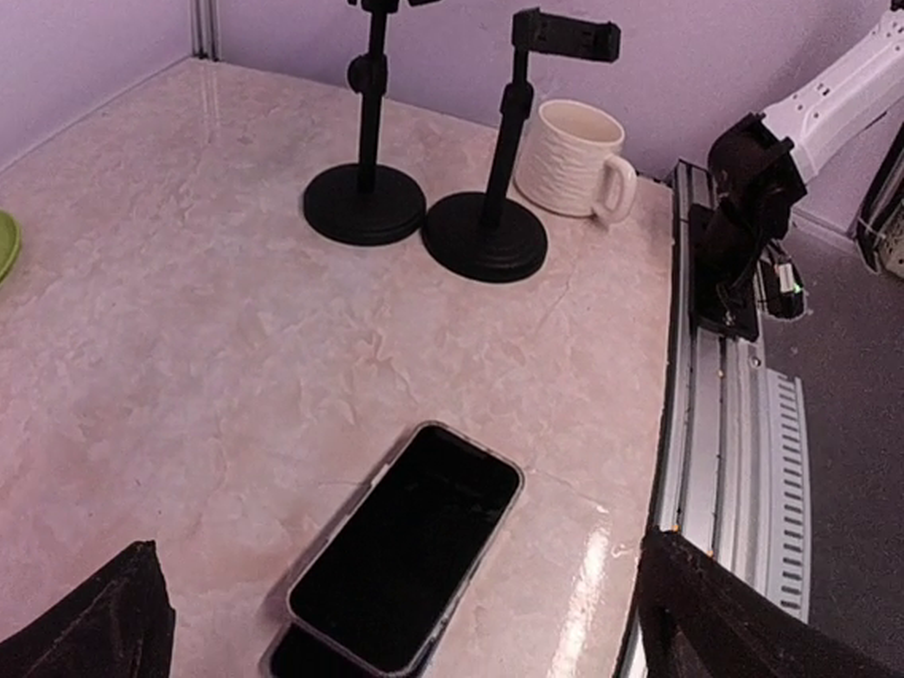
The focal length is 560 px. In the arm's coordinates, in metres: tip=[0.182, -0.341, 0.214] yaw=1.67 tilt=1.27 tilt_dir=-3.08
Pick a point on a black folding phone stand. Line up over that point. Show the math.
Black folding phone stand: at (360, 204)
Where the gripper would land: below the picture
Gap right in the picture ~ -0.013 m
Gap up in the picture ~ 0.381 m
Picture right, in the arm's axes = (cos(yaw), sin(yaw)) = (cos(1.67), sin(1.67)) = (-0.099, 0.995)
Picture up, in the arm's axes = (-sin(yaw), cos(yaw)) = (-0.995, -0.099)
Move = gap right * picture right + gap up * picture up = -0.013 * (-0.099, 0.995) + 0.381 * (-0.995, -0.099) = (-0.378, -0.051) m
New position = tip + move = (0.182, -0.341) + (-0.378, -0.051) = (-0.196, -0.392) m
Distance to move = sqrt((-0.378)**2 + (-0.051)**2) = 0.381 m
Lined up to begin with (within 0.02 m)? 0.381 >= 0.02, so no
